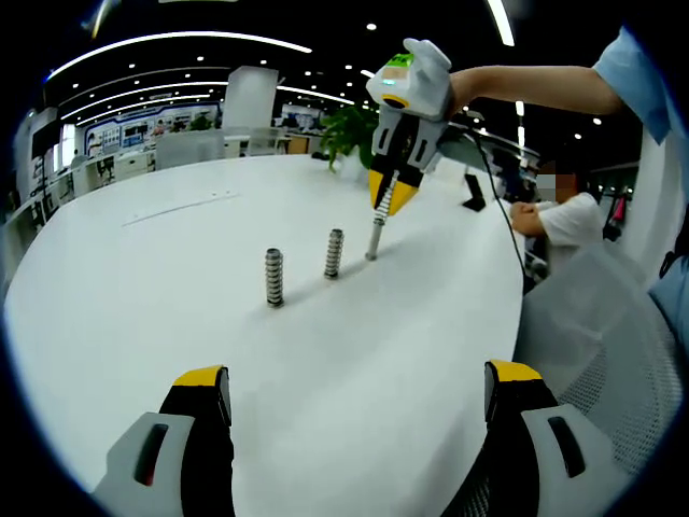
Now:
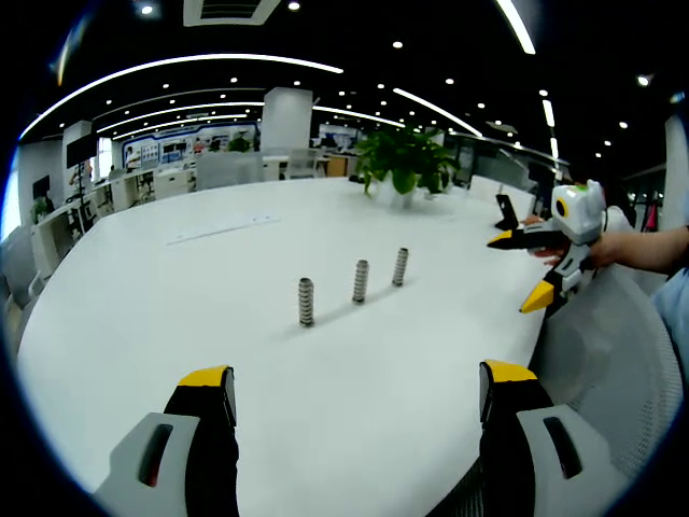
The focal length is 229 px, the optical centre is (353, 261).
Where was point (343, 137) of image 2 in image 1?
[306, 117]
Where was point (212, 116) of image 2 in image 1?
[175, 97]
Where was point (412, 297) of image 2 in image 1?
[388, 273]
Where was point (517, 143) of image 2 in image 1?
[483, 129]
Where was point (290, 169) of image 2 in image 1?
[250, 148]
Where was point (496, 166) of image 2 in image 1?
[459, 150]
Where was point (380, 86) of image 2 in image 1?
[348, 67]
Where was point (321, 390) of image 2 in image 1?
[301, 379]
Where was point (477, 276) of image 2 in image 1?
[451, 251]
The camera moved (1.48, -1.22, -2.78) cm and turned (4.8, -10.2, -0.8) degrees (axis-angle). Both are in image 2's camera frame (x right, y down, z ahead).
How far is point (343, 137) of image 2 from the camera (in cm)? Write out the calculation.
Match in image 1: (306, 117)
Lens distortion: too large to triangulate
Depth: about 575.6 cm
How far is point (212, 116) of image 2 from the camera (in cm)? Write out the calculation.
Match in image 1: (175, 97)
Lens distortion: too large to triangulate
Depth: about 465.9 cm
